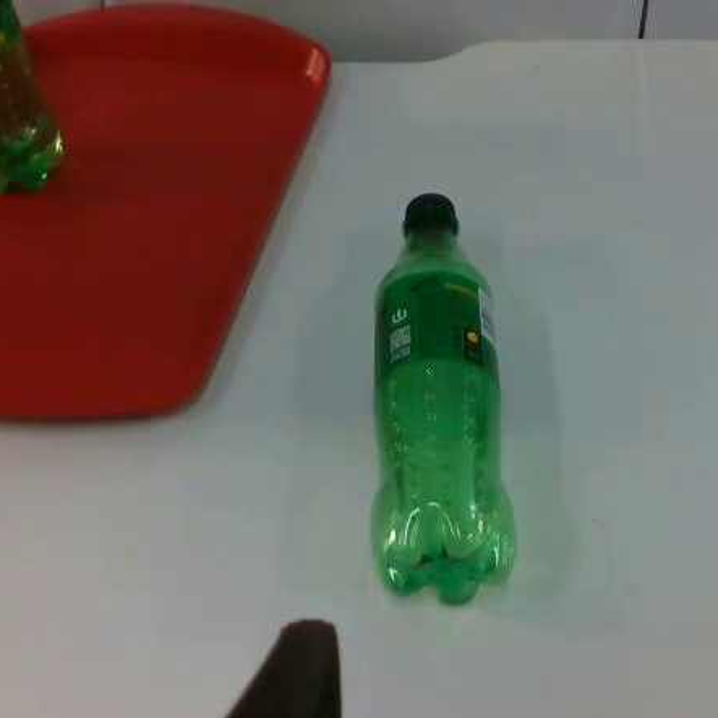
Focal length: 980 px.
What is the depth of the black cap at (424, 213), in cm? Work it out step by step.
True size ≈ 2.7 cm
Edge pixels: (406, 213), (454, 213)
Size in pixels = 454 − 406 = 48 px
Distance = focal length × true size ÷ size in pixels = 980 × 2.7 ÷ 48 = 55.1 cm
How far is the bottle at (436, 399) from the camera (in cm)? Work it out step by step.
True size ≈ 5.8 cm
Edge pixels: (375, 399), (500, 399)
Size in pixels = 500 − 375 = 125 px
Distance = focal length × true size ÷ size in pixels = 980 × 5.8 ÷ 125 = 45.5 cm
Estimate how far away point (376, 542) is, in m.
0.429
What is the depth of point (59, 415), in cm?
50.7
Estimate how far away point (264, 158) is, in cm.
65.3
